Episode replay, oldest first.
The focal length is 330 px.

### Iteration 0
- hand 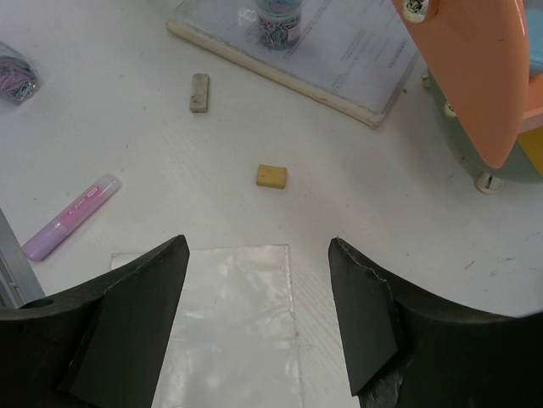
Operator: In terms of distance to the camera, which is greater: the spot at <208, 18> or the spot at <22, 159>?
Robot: the spot at <208, 18>

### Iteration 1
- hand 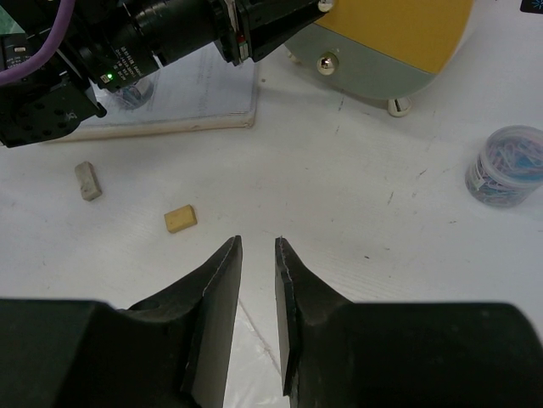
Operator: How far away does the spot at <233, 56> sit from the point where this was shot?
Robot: 0.297 meters
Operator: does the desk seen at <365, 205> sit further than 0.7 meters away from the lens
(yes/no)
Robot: no
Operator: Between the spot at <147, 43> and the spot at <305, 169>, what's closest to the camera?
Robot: the spot at <147, 43>

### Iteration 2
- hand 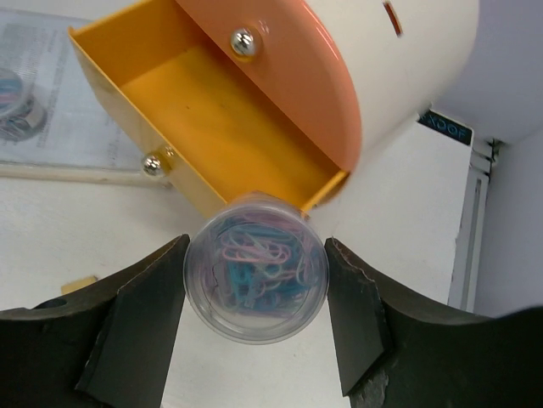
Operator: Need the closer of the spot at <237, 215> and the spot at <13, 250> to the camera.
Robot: the spot at <237, 215>

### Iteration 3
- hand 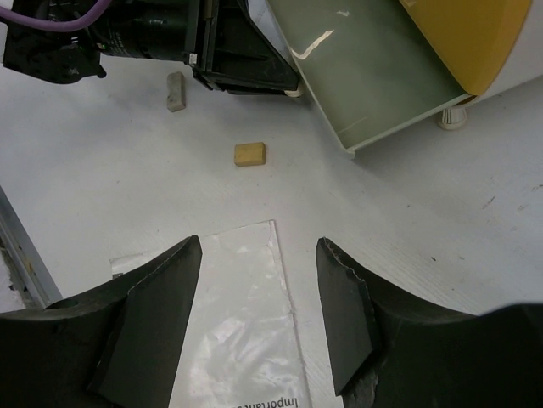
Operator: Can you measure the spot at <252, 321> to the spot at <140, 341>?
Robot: 0.234 meters

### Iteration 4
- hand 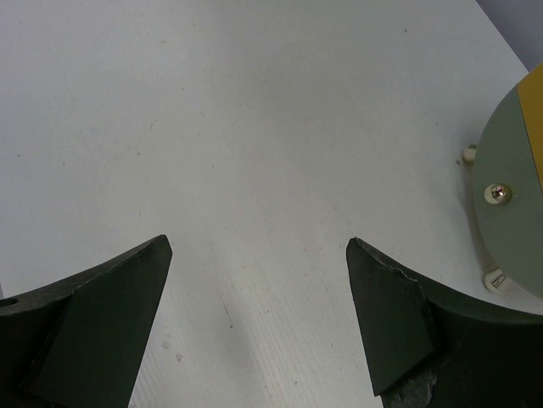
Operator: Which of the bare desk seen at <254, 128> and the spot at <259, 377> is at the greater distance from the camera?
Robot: the bare desk seen at <254, 128>
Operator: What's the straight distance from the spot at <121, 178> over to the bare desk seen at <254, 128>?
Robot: 0.144 meters
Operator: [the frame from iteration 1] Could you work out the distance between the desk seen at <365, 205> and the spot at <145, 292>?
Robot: 0.254 meters
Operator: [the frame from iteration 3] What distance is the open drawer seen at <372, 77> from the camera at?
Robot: 0.345 meters
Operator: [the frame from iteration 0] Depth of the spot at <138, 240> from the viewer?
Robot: 0.360 meters
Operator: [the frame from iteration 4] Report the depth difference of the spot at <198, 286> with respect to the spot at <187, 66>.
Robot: -0.078 meters
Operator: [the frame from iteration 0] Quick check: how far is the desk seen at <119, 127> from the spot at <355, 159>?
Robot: 0.294 meters
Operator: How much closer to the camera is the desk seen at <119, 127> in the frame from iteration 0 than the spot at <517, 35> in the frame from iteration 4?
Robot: 0.096 meters
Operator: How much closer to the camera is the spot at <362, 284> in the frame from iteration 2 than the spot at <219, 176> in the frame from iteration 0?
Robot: 0.295 meters
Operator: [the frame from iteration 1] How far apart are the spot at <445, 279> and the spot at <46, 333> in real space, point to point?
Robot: 0.336 meters
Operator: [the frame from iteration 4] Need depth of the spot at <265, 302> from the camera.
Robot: 0.297 meters
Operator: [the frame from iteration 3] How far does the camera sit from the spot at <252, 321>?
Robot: 0.305 meters
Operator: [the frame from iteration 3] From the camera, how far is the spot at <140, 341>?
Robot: 0.083 meters
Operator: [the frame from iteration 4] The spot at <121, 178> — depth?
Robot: 0.309 meters
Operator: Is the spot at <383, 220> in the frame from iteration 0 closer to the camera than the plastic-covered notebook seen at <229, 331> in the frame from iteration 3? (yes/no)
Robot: no
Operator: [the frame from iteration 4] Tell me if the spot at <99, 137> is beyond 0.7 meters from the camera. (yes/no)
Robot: no
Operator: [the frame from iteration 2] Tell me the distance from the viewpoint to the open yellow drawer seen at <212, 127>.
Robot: 0.320 meters
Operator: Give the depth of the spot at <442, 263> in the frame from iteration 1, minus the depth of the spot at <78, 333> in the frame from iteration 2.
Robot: 0.252 meters
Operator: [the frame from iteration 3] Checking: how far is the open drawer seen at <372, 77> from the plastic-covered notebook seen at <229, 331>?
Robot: 0.292 meters
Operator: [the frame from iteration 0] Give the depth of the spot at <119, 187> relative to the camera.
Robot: 0.381 meters
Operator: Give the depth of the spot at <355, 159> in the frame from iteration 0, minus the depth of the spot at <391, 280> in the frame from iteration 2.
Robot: 0.296 meters
